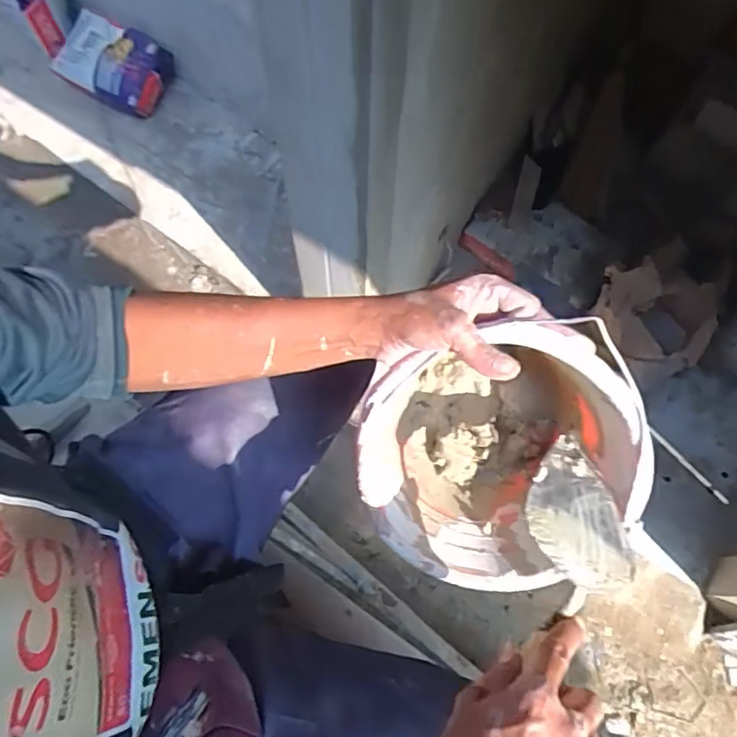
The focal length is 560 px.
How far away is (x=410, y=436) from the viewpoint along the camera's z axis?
1.974ft

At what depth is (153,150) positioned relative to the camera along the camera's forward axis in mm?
2455

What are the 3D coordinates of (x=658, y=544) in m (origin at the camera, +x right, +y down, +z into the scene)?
(0.987, 0.598, 1.918)

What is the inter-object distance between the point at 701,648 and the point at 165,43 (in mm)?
3089

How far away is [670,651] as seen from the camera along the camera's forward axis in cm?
188.6

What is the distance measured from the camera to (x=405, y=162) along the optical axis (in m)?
1.64

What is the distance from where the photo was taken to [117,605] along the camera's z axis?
1.319 ft

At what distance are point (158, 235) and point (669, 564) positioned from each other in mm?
2286

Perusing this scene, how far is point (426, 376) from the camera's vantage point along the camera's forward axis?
60.3 cm

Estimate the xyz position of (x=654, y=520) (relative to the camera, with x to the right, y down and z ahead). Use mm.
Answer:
(990, 528, 1955)

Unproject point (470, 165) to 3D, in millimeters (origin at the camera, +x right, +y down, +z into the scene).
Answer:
(341, -679, 1881)

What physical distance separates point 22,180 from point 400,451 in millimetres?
2532

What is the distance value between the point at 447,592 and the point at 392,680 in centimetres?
142.4

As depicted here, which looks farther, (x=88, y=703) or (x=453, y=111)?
(x=453, y=111)

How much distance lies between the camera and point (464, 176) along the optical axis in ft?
6.21

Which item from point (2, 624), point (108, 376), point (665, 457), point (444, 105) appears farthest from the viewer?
point (665, 457)

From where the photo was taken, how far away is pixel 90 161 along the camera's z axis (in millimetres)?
2429

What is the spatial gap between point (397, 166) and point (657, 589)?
1624mm

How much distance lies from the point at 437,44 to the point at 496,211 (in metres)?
0.89

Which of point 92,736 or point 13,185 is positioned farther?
point 13,185

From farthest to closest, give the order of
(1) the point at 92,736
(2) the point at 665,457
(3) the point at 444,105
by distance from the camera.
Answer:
(2) the point at 665,457 → (3) the point at 444,105 → (1) the point at 92,736

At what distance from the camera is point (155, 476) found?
0.60 metres

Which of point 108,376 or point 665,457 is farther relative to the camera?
point 665,457
